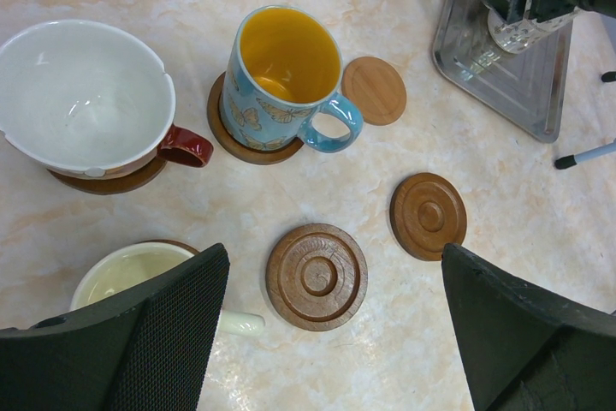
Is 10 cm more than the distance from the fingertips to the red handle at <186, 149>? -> No
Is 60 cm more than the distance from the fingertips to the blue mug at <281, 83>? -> Yes
